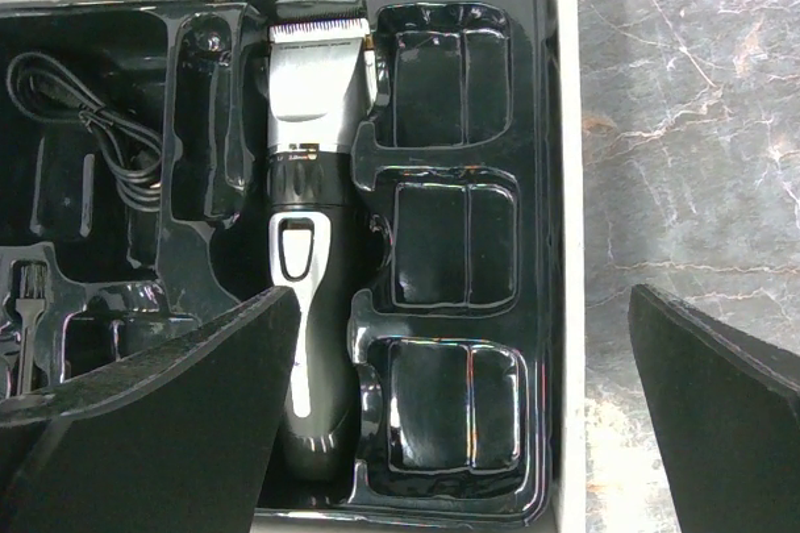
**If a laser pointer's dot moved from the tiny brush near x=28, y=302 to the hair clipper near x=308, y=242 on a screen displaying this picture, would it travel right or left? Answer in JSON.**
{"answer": "right"}

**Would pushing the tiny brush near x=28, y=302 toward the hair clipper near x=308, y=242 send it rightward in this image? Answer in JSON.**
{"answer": "yes"}

